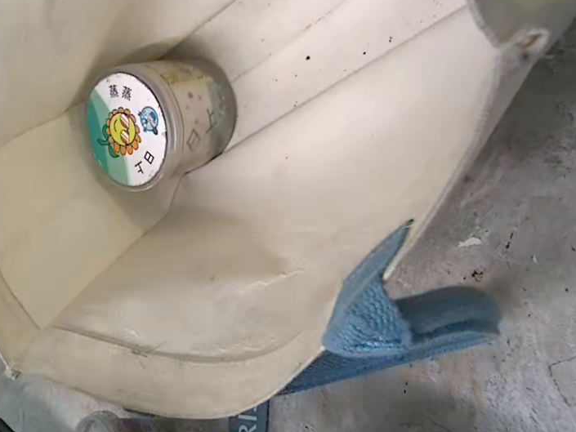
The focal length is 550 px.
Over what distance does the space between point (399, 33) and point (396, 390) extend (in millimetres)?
200

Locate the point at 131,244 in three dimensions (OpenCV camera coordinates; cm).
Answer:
(-11.8, 2.0, 39.5)

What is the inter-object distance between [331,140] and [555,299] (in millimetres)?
153

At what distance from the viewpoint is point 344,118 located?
1.218ft

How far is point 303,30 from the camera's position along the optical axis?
0.404 meters

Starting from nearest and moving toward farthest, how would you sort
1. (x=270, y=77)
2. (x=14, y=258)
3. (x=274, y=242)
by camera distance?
(x=14, y=258), (x=274, y=242), (x=270, y=77)

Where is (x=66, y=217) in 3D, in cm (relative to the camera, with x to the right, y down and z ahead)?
(-15.1, 0.1, 35.2)

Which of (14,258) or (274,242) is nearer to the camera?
(14,258)

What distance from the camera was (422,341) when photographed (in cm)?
19.5

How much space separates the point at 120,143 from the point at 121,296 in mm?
111

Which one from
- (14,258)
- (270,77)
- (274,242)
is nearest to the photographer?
(14,258)

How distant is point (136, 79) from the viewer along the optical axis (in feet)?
1.187

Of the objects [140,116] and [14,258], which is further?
[140,116]

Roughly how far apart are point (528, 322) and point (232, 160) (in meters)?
0.223

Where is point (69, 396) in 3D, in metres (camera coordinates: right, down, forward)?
(-0.218, 0.168, 0.511)

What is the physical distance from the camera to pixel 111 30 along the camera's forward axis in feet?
1.122

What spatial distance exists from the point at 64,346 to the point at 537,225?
0.257m

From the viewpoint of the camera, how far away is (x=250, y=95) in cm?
43.0

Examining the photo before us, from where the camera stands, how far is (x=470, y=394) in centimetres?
30.3

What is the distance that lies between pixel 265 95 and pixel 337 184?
0.102 m

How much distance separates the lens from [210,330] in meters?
0.300

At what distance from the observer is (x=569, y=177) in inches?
11.72
